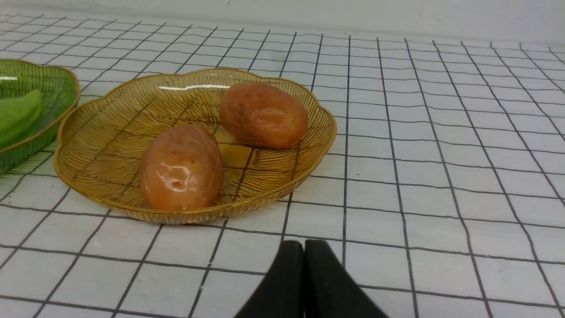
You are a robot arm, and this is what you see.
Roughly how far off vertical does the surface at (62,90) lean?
approximately 52 deg
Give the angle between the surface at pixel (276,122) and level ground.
approximately 56 deg
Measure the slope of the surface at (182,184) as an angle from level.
approximately 46 deg
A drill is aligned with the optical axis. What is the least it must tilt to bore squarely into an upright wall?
approximately 35 deg
